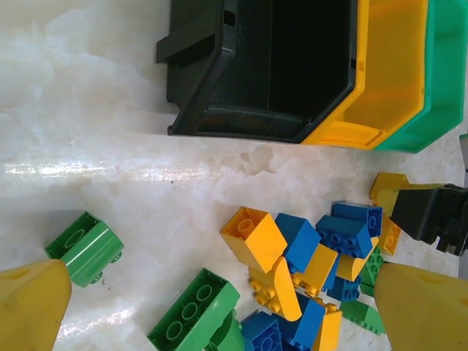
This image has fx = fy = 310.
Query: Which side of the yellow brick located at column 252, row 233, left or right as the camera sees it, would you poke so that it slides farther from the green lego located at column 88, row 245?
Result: left
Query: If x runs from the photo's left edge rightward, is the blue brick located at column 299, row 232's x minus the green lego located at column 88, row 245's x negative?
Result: no
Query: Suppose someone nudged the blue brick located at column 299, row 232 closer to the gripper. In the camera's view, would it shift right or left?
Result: left
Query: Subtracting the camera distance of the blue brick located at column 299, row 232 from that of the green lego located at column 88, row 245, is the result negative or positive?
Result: negative
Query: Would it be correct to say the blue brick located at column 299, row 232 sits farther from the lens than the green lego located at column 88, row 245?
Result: yes
